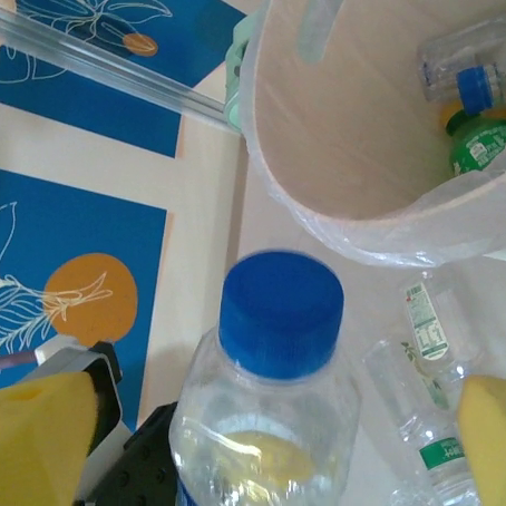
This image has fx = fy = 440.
Reading the photo left to right like a line of English text, do you come to the blue cap near (472, 81) after or before the photo's centre?
a) before
b) after
Answer: b)
Facing the lens head-on, would the green bottle near (479, 135) be off to your right or left?
a) right
b) left
Answer: b)
Want the blue cap near (472, 81) farther from the image centre? Push it from which side, right or left?
a) right
b) left
Answer: b)
